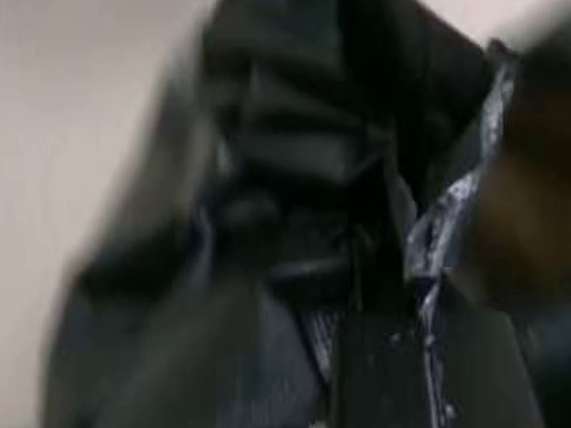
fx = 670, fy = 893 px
In camera coordinates, point [11, 40] has a depth of 436 mm.
From the viewpoint of this photo, point [52, 222] is 493 mm away.
The estimated depth of point [28, 36] from the camera is 439 mm.
From point [143, 13] to point [11, 40] it is 81 mm.
Point [150, 47] has a depth from the camera of 469 mm.
In camera coordinates, point [143, 13] has a depth of 459 mm.
Point [80, 33] sits 449 mm from the camera.
Going straight from point [150, 47] to point [52, 222] covers 117 mm.
